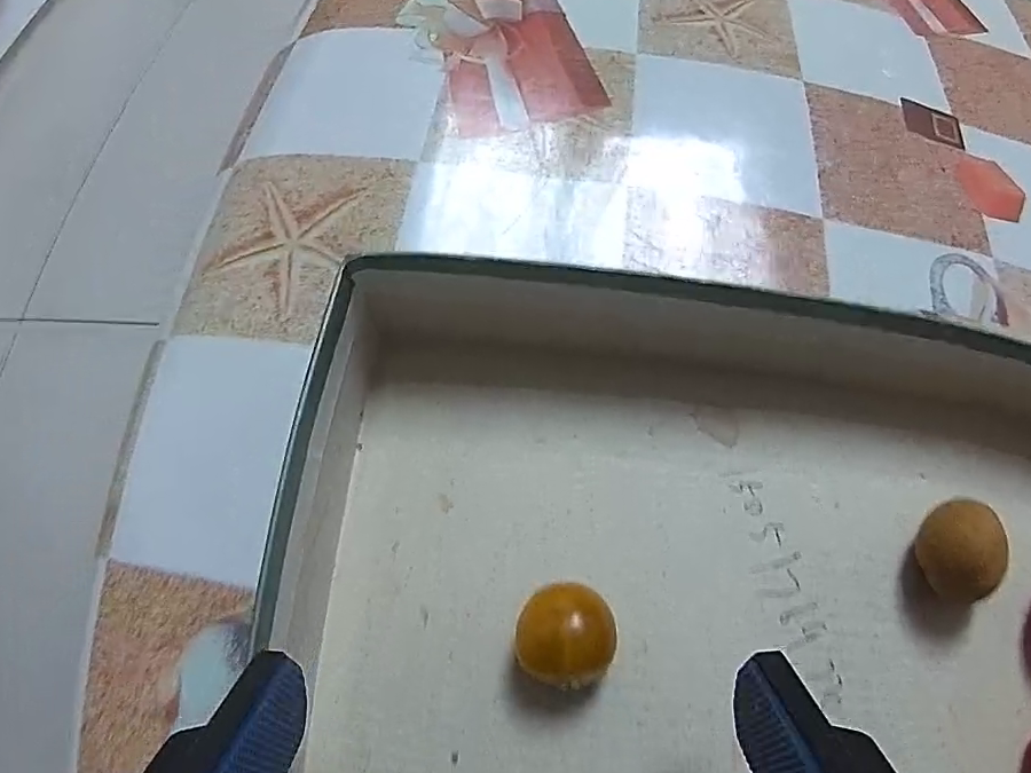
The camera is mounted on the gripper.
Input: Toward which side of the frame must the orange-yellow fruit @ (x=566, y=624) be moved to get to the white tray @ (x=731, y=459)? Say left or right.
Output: Right
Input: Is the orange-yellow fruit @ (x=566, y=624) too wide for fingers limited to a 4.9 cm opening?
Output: No
